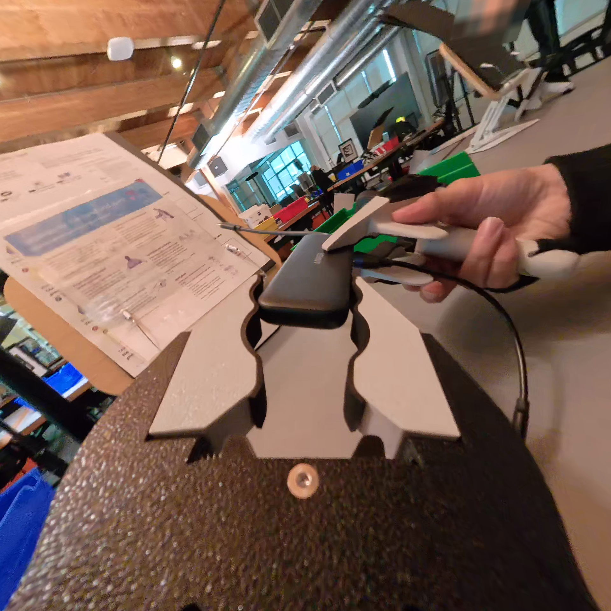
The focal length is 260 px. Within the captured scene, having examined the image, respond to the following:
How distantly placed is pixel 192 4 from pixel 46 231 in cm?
462.0

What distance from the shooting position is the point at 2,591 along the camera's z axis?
16.4 centimetres

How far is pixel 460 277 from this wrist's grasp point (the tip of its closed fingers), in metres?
0.126

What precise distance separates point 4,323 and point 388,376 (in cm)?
174.9

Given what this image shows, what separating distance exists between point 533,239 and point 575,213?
0.027 meters

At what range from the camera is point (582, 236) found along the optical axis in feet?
0.580

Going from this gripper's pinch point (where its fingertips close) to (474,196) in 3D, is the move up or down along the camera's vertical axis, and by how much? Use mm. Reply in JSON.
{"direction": "up", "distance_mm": 64}

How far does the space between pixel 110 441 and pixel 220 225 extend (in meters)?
0.431

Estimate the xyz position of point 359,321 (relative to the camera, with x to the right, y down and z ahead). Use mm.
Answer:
(21, 6, 101)

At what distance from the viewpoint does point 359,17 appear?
173.46 inches

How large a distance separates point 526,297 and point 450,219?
0.124m

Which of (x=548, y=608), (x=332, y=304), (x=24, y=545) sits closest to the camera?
(x=548, y=608)

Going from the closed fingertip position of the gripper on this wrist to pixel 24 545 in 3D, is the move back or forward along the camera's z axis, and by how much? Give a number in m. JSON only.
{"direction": "forward", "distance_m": 0.042}

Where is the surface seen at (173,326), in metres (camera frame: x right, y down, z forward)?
(-0.186, 0.030, 0.362)

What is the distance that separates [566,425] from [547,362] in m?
0.049

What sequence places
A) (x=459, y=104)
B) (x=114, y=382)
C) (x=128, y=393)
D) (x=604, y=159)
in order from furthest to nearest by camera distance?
(x=459, y=104) → (x=114, y=382) → (x=604, y=159) → (x=128, y=393)

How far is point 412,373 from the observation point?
0.255 ft

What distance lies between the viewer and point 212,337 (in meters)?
0.091

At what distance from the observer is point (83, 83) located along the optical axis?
10.917 feet

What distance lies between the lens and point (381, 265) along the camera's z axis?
0.623 feet

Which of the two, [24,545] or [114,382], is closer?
[24,545]

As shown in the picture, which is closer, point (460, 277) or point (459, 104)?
point (460, 277)

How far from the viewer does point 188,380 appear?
0.075 meters

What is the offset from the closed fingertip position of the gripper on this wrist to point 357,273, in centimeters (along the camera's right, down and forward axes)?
(4.0, -1.0, 4.1)

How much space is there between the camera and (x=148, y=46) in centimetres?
288.8

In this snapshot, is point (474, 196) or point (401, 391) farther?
point (474, 196)

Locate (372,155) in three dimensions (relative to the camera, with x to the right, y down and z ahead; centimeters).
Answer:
(89.9, -201.0, 344.2)
